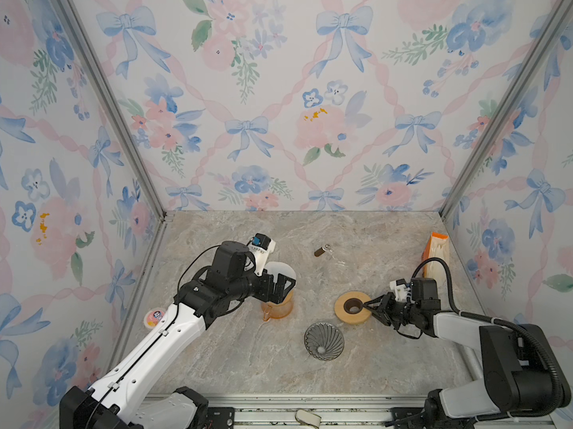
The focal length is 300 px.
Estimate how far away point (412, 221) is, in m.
1.216
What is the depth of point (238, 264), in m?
0.584
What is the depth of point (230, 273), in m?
0.578
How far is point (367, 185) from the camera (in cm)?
116.9
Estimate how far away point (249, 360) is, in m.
0.856
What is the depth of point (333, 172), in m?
1.118
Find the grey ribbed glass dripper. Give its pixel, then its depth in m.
(324, 340), 0.858 m
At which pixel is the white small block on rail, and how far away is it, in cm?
(306, 417), 74.1 cm
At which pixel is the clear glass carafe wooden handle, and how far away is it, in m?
(320, 250), 1.008 m
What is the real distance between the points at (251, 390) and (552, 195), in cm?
94.3
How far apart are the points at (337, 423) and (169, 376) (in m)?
0.470
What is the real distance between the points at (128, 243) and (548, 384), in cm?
113.5
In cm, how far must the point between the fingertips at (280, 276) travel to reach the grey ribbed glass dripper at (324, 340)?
25.2
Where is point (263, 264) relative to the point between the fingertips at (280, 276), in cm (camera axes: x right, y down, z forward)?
-3.7, -3.8, -9.3
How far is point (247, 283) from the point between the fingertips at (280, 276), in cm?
14.2
